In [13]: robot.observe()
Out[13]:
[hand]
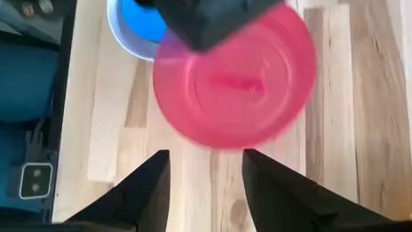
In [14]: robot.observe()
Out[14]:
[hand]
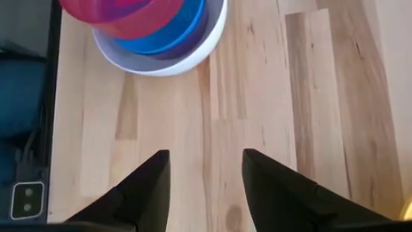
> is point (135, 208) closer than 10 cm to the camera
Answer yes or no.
yes
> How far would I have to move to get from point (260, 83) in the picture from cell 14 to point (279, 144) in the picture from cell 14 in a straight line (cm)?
6.8 cm
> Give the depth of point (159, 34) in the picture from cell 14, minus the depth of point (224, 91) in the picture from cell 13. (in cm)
4.5 cm
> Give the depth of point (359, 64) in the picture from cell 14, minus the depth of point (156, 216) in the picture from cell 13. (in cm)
22.2 cm
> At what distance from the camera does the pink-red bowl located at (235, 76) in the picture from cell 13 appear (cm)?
24.5 cm
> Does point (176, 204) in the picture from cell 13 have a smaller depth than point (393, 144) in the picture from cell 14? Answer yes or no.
no
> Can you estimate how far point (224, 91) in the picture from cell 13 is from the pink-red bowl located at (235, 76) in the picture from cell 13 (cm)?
1.5 cm
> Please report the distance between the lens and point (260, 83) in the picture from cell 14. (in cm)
32.1 cm
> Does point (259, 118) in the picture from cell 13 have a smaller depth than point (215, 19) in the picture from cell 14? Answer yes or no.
yes
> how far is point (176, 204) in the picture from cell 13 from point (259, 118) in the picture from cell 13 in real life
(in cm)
15.7 cm
